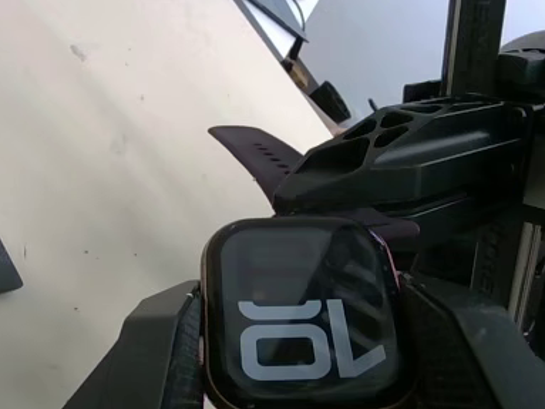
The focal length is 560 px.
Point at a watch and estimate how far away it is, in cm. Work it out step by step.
Pixel: (308, 366)
Opposite edges: (213, 402), (411, 398)
Size in pixels = √((411 - 213)² + (402 - 398)²) = 198 px
Actual size ≈ 3.0 cm
Depth = focal length · actual size / size in pixels = 560 · 3.0 / 198 = 8.5 cm
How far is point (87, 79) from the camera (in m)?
0.293
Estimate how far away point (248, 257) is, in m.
0.099
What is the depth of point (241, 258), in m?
0.099
